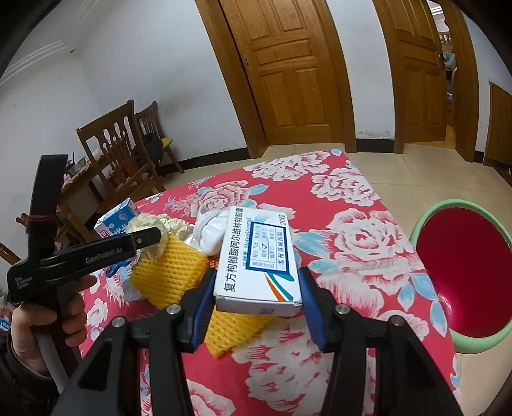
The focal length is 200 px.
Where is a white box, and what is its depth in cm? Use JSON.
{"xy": [256, 280], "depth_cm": 10.6}
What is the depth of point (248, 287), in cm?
10.1
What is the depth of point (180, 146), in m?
1.964
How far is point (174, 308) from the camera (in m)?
0.075
